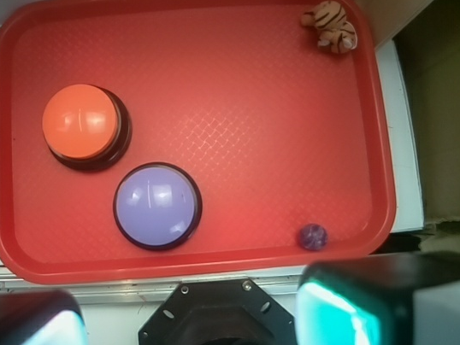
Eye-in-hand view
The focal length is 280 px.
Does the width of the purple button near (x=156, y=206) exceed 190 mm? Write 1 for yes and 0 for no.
0
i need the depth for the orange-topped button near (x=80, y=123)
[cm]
25.7 cm
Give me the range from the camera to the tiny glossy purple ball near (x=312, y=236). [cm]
26.7 cm
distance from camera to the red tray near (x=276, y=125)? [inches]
11.7 in
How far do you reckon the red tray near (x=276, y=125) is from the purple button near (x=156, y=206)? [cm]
15.5 cm
